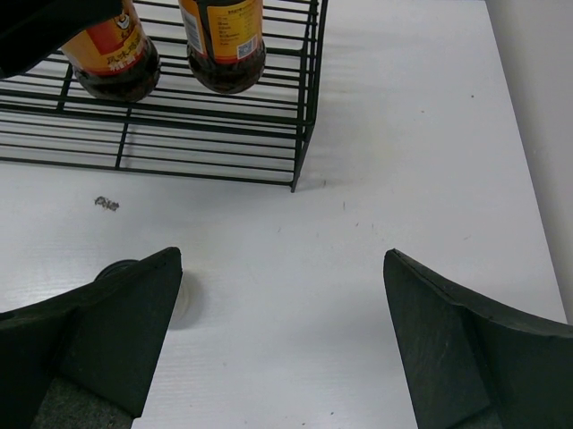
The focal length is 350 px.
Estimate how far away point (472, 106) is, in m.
0.498
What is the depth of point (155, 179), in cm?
42.4
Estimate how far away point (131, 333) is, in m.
0.106
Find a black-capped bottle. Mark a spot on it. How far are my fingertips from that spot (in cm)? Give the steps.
Where the fingertips would meet: pixel (280, 257), depth ≈ 14.9 cm
Black-capped bottle: pixel (224, 29), depth ≈ 23.3 cm
Ahead = object depth - fingertip depth = 23.3 - 14.9 = 8.4 cm
Right of the fingertips ≈ -4.1 cm
Down from the fingertips ≈ -14.1 cm
Total distance = √(ahead² + right² + down²) = √(8.4² + (-4.1)² + (-14.1)²) = 16.9 cm
